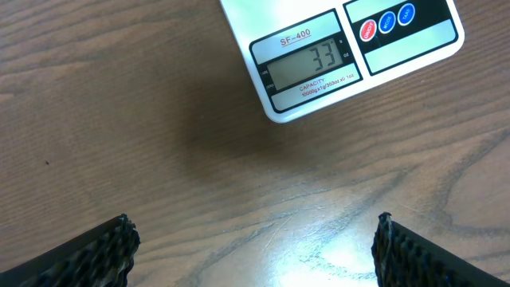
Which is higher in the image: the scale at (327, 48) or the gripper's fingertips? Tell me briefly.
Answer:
In the image, the scale at (327, 48) appears higher than the gripper's fingertips.
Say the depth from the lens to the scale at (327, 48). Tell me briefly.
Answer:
It's about 185 mm away.
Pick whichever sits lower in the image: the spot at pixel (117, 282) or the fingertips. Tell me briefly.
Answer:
The spot at pixel (117, 282) is lower in the image.
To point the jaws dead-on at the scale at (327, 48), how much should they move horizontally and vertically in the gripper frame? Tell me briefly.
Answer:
About 51 mm to the right and 52 mm up.
